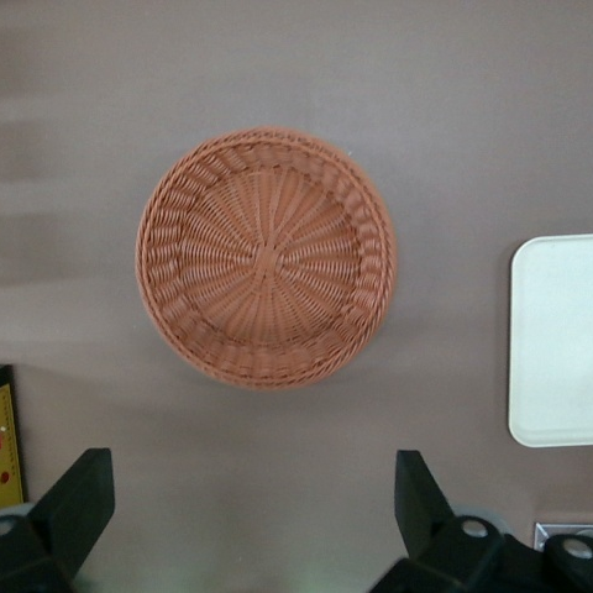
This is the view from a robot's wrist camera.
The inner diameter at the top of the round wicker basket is 275 millimetres.
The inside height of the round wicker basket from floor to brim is 48 millimetres.
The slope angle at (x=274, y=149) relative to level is 61°.
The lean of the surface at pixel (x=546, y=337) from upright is 89°.
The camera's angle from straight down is 10°.
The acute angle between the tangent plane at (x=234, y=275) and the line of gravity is 89°.
